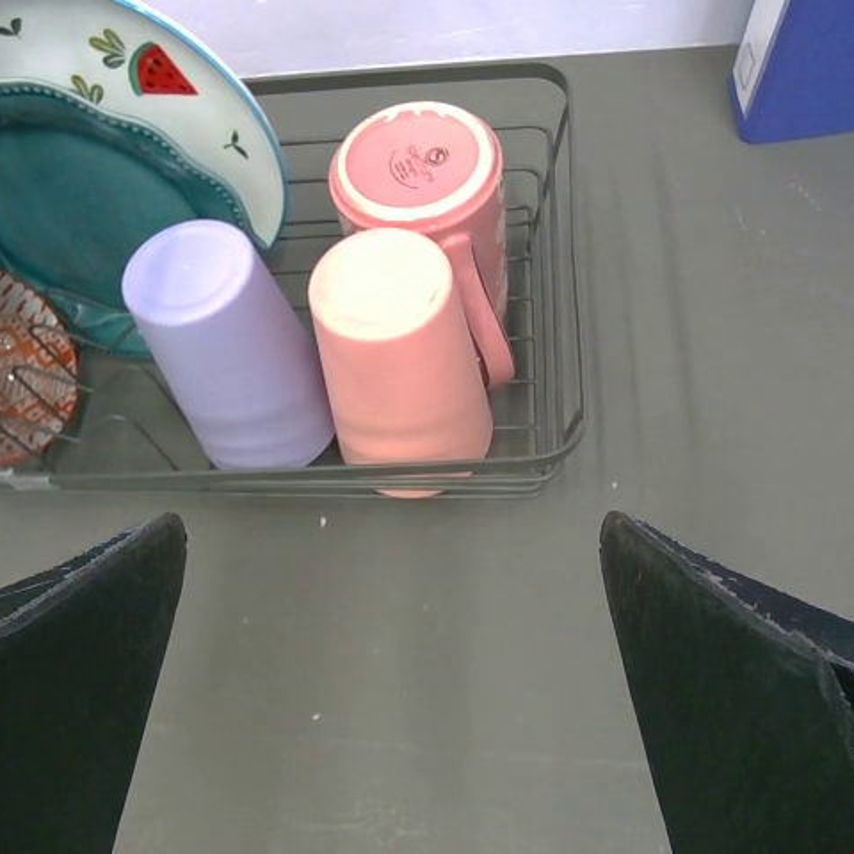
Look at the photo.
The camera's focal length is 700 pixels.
Prompt: Is more or less of the white watermelon plate at (x=107, y=63) found on the photo's right half than on its left half?
1. less
2. more
Response: 1. less

Prompt: Scanning the photo from its left edge to its right, does the centre come before or after the teal scalloped plate at (x=18, y=196)?
1. before
2. after
Response: 2. after

Prompt: Scanning sideways across the image, starting from which edge, left or right, would the teal scalloped plate at (x=18, y=196) turn up later?
1. right
2. left
Response: 1. right

